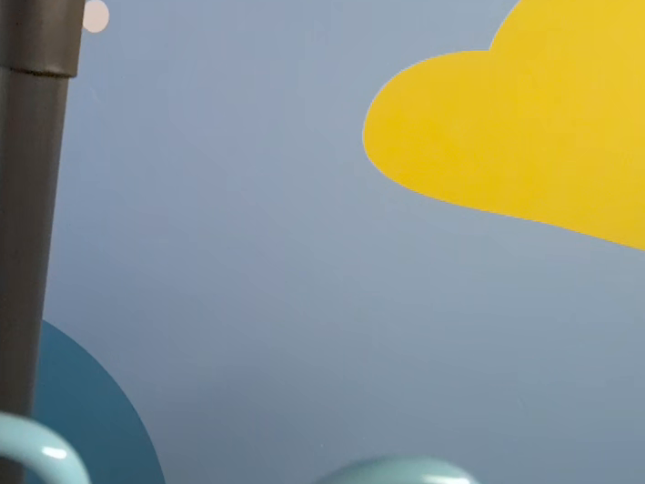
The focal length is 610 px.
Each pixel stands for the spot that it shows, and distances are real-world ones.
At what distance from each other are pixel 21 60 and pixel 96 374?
0.421m

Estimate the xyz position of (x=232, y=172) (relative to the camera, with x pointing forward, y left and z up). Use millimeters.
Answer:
(473, 71, 49)

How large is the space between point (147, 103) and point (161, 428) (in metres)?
0.265

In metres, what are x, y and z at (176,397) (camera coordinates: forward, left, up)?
(0.519, 0.127, -0.128)

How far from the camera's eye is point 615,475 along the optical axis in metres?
0.478

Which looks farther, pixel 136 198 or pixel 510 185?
pixel 136 198

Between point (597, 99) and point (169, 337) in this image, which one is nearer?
point (597, 99)

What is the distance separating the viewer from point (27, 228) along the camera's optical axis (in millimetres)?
173

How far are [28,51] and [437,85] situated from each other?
0.325m

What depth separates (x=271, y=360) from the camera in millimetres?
498

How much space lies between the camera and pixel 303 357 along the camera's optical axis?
0.494 meters

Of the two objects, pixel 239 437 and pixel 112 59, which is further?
pixel 239 437

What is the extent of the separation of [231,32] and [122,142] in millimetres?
118

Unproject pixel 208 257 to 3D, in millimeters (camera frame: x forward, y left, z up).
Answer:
(489, 92, -13)

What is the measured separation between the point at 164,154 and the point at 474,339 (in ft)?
0.844

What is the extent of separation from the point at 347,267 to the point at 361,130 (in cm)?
9.2

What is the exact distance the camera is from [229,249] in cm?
48.5

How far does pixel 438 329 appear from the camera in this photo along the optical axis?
47.5 centimetres

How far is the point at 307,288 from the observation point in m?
0.482

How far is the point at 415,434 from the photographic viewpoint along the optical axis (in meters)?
0.492

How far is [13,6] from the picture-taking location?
0.156m
